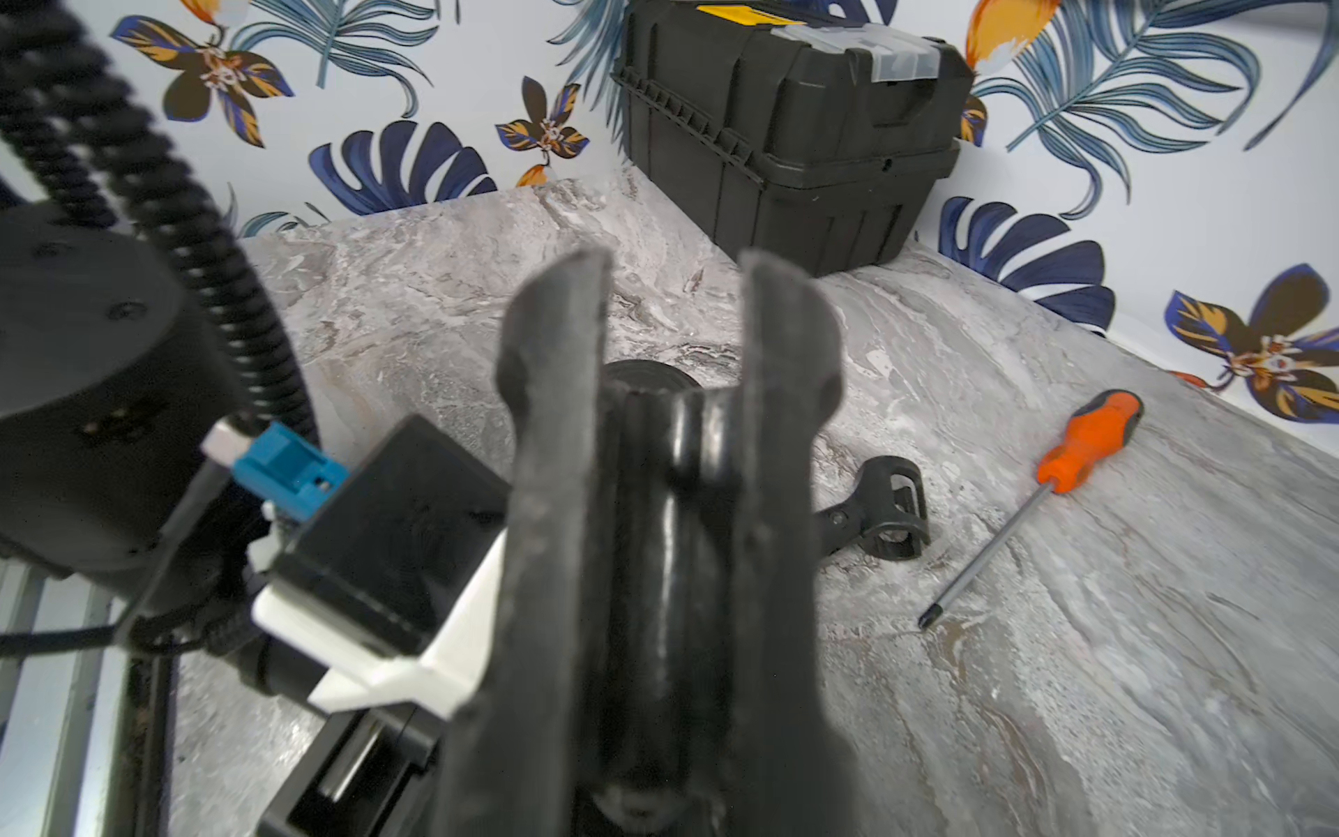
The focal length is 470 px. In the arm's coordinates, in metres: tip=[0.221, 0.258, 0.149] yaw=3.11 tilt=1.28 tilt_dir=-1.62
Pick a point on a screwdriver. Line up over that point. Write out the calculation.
Screwdriver: at (1099, 428)
Spot straight below the gripper: (626, 814)
Error right in the image ≈ 0.314 m
Error up in the image ≈ 0.196 m
Image right, in the arm's axes = (cos(yaw), sin(yaw)) = (cos(3.11), sin(3.11)) = (-1.000, 0.032)
Image up, in the arm's axes = (-sin(yaw), cos(yaw)) = (-0.032, -1.000)
Move = error right × image right + error up × image up = 0.314 × (-1.000, 0.032) + 0.196 × (-0.032, -1.000) = (-0.320, -0.186) m
Target = tip + move = (0.221, 0.258) + (-0.320, -0.186) = (-0.099, 0.072) m
Distance to move = √((-0.320)² + (-0.186)²) = 0.370 m
Already lined up (within 0.02 m)? 0.370 ≥ 0.02, so no
